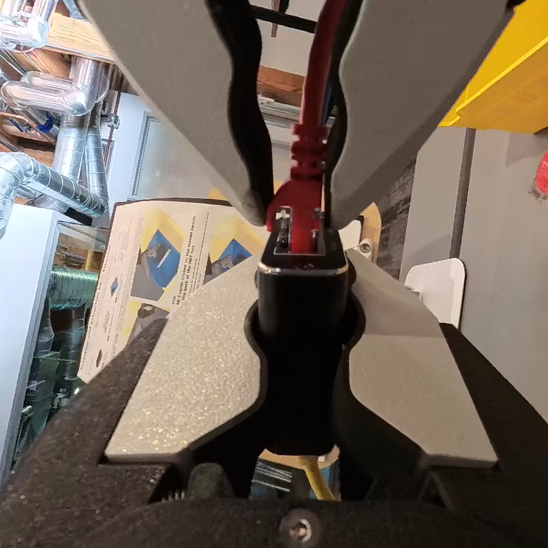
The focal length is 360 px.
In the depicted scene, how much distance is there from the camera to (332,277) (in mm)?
81

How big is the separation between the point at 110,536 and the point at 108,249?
0.62 metres

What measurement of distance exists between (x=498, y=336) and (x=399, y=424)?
35.8 cm

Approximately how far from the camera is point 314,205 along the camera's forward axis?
0.09 meters

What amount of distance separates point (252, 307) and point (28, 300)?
3.06 meters

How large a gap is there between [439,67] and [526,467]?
6.9 centimetres

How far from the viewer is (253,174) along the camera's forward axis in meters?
0.08

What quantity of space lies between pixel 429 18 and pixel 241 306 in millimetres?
74

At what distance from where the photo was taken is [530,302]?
1.040ft

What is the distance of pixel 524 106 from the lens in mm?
301

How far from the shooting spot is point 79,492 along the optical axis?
2.33 inches

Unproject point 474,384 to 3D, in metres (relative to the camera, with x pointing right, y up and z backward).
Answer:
(0.043, -0.024, -0.072)

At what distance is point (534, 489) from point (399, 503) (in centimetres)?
2.4

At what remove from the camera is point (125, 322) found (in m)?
0.52

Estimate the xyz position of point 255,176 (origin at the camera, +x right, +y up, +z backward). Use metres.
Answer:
(-0.003, 0.021, -0.078)

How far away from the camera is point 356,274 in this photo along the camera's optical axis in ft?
0.36

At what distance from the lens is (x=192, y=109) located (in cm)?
6.9

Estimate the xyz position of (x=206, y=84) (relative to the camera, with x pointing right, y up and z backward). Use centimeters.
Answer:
(-1.1, 3.4, -6.5)
